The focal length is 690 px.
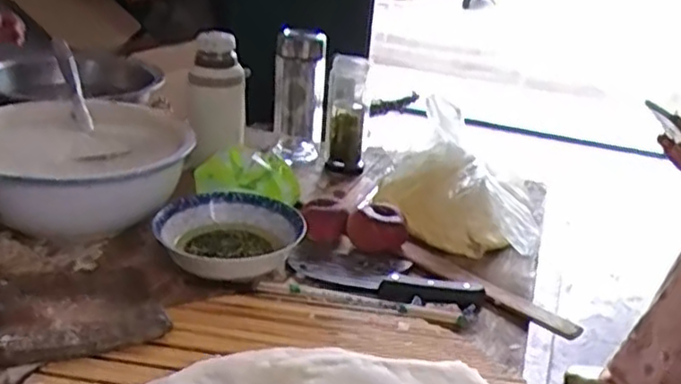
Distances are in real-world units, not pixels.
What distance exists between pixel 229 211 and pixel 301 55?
0.366 metres

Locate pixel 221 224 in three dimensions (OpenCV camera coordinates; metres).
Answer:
(-0.155, 0.043, 0.898)

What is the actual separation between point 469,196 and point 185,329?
1.387 ft

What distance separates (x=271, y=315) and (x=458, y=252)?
294 mm

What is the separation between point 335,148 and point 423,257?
1.081 feet

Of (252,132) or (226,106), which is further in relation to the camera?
(252,132)

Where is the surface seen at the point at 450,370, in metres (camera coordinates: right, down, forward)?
(0.099, 0.160, 0.619)

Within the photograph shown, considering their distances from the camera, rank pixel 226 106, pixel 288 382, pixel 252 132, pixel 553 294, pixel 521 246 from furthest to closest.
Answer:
pixel 553 294 > pixel 252 132 > pixel 226 106 > pixel 521 246 > pixel 288 382

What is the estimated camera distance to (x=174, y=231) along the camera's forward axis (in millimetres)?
875

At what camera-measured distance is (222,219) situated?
2.982ft

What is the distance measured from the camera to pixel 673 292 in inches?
50.36

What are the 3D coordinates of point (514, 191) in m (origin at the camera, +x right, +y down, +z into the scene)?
(0.259, -0.001, 1.023)

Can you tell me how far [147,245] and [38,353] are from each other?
289 millimetres

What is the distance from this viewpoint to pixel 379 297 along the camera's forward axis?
78.4 cm

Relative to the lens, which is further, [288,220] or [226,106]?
[226,106]

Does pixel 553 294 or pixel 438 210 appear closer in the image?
pixel 438 210

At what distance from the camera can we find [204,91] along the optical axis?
1091mm

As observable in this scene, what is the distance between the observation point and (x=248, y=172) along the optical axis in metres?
0.965

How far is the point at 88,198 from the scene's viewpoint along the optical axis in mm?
870

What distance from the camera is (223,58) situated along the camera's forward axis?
43.60 inches

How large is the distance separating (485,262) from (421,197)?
0.132 m

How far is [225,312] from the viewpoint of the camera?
2.427 ft

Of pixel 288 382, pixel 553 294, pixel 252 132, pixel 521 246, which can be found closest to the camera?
pixel 288 382
